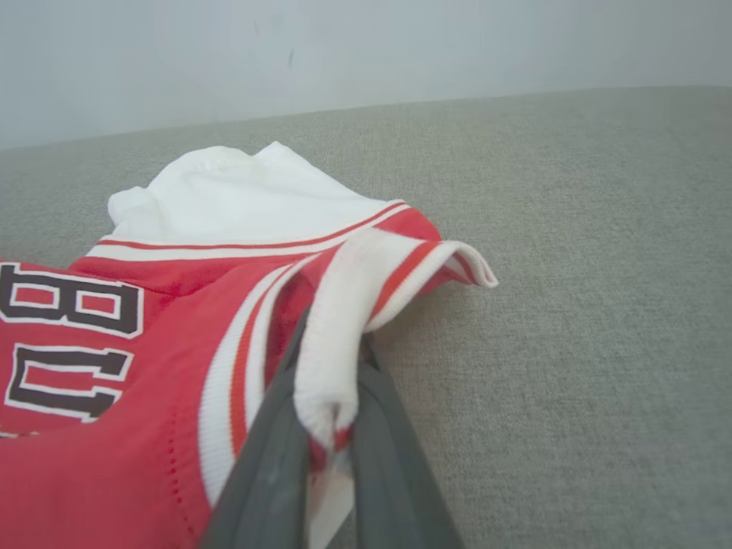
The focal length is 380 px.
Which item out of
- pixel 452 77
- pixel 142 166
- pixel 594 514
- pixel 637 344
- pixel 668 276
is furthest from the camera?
pixel 452 77

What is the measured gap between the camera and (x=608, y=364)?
13.6 centimetres

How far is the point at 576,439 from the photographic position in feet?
0.40

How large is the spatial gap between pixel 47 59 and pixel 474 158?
1.711 feet

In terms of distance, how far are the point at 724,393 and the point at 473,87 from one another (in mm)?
408

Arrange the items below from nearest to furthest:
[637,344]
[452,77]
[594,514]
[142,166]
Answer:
[594,514] → [637,344] → [142,166] → [452,77]

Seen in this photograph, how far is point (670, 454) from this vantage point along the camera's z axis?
11.7 cm

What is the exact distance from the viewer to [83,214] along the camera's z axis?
0.21m

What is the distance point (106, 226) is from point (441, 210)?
18.7 cm

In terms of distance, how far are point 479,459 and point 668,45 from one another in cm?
51.0

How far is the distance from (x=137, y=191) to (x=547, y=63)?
1.448 feet

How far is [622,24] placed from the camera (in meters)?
0.39

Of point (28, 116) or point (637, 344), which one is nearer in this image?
point (637, 344)

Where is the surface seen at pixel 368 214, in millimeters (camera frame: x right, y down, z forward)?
(1, -28, 178)

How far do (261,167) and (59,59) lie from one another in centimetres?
41.1

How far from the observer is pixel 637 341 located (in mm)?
142

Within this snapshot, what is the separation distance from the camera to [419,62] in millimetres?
423

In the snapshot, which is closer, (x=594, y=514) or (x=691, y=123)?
(x=594, y=514)

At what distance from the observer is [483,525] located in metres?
0.11

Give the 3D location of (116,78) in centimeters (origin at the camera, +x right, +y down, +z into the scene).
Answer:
(-30.7, -24.1, 43.2)

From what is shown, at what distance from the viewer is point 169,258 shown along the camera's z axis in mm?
162

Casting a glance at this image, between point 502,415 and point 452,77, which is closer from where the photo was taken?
point 502,415

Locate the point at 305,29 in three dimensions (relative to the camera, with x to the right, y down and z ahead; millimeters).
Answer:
(-66, -268, 398)
